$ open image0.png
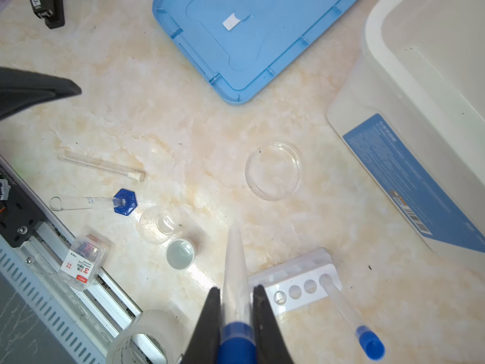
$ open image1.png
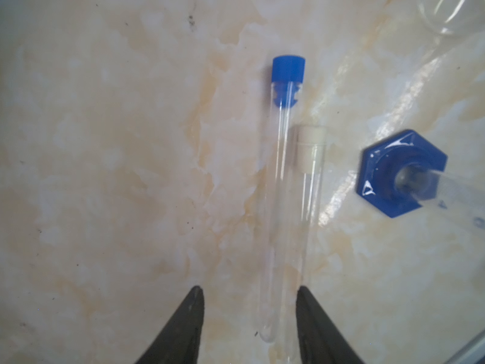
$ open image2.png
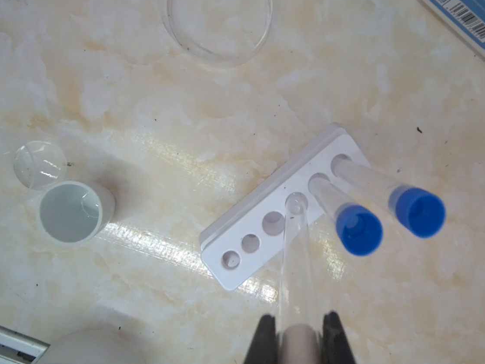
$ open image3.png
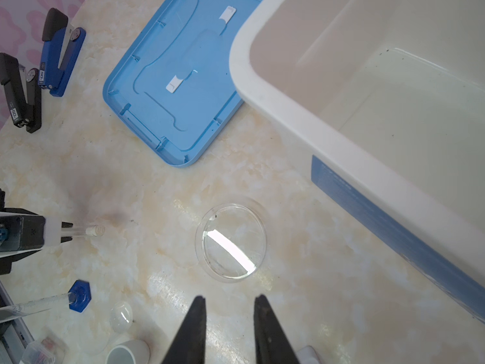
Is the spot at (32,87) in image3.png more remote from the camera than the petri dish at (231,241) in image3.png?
yep
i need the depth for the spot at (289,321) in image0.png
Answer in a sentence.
The spot at (289,321) in image0.png has a depth from the camera of 325 millimetres.
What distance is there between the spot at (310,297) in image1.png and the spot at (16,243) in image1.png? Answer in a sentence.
The spot at (16,243) in image1.png lies at a distance from the spot at (310,297) in image1.png of about 218 millimetres.
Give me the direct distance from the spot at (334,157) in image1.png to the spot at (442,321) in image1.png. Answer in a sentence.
A straight line from the spot at (334,157) in image1.png to the spot at (442,321) in image1.png would be 121 millimetres long.
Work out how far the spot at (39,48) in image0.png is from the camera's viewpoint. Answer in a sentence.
From the lens, the spot at (39,48) in image0.png is about 368 millimetres away.
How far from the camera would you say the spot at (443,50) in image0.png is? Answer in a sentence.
The range from the camera to the spot at (443,50) in image0.png is 322 millimetres.
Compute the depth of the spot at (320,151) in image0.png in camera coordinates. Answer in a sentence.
The spot at (320,151) in image0.png lies at roughly 342 millimetres from the camera.
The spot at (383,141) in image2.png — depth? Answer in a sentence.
Looking through the camera, the spot at (383,141) in image2.png is about 253 millimetres away.
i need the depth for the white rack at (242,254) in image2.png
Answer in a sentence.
Along the camera's viewing axis, the white rack at (242,254) in image2.png is 222 millimetres out.
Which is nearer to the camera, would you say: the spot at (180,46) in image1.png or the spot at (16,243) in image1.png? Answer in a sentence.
Looking at the spot at (180,46) in image1.png and the spot at (16,243) in image1.png, what sits nearer the lens is the spot at (180,46) in image1.png.
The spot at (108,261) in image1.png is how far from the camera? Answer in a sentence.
The spot at (108,261) in image1.png has a depth from the camera of 152 millimetres.
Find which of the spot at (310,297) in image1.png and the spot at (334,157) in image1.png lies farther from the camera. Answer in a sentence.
Between the spot at (310,297) in image1.png and the spot at (334,157) in image1.png, the greater distance from the camera belongs to the spot at (334,157) in image1.png.
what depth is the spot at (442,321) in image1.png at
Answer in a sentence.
Relative to the camera, the spot at (442,321) in image1.png sits at a depth of 124 millimetres.
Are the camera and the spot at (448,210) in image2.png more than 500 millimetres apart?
nope
